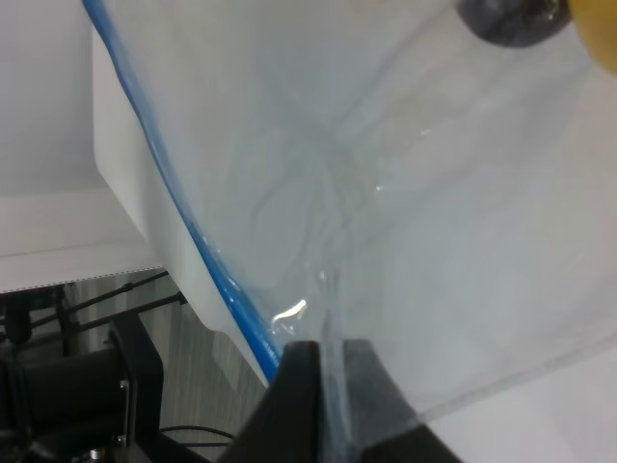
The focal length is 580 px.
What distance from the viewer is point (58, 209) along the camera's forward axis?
92.0 cm

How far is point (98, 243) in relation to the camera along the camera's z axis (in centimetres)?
100.1

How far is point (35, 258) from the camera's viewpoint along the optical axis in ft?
3.186

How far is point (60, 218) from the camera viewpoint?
933 millimetres

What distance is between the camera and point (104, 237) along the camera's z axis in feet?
3.260
